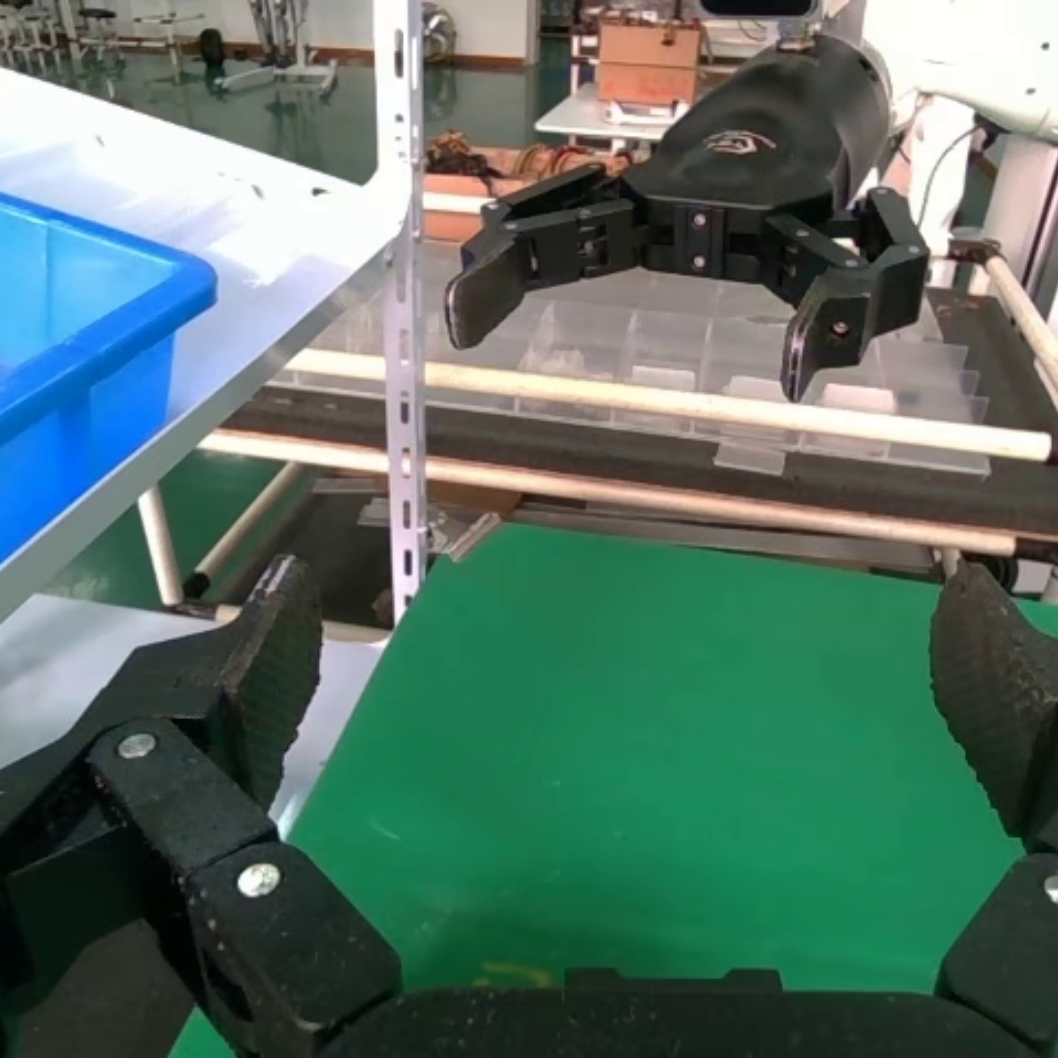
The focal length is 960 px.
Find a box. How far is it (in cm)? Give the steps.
Location: (644, 54)
Endpoints: (600, 62), (697, 66)
Apparent size = sqrt((697 - 600)**2 + (66 - 62)**2) = 97 px
Actual size ~ 35.0 cm
Distance from the camera = focal length * actual size / apparent size = 960 * 35.0 / 97 = 346.4 cm
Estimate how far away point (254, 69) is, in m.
5.299
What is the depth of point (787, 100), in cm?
35.7
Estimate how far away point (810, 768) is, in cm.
63.0
